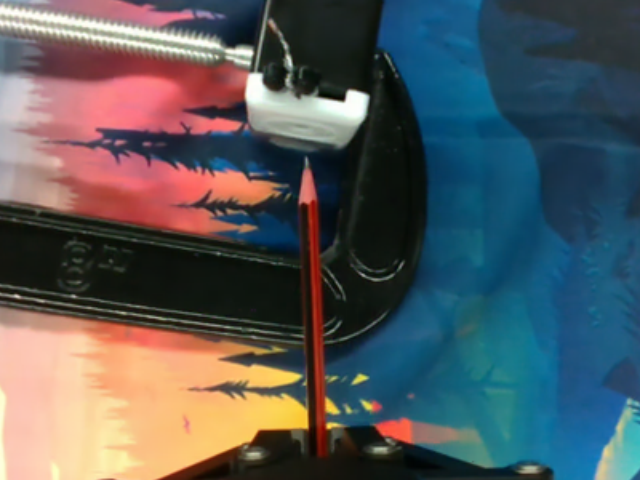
Say the depth of the sharpener at (312,55). Report lengths in mm. Leave out the unit.

266

How far is it from the sharpener at (312,55) over to pixel (592,466)? Report lengths in mm. Leave out the unit.

237

What depth would a depth sensor at the camera report for pixel (284,5)? Report lengths in mm. Leave out the unit.

267

How far apart are pixel (287,354) and pixel (284,5) in real space, point to point? Report lengths in mm. Leave out the unit.

157

